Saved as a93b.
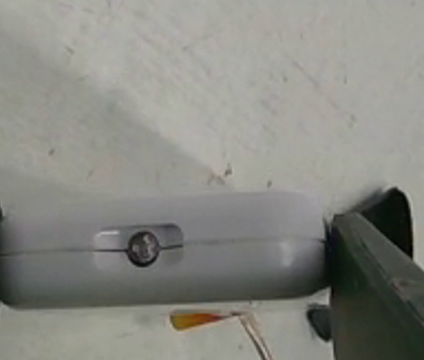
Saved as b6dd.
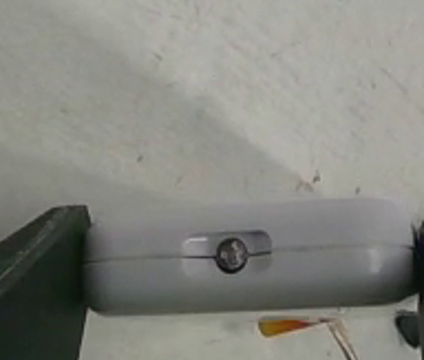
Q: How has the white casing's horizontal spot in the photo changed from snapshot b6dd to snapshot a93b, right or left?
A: Left
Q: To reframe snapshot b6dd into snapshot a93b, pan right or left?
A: Right
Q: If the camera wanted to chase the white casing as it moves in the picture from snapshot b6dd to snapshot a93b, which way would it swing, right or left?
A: Left
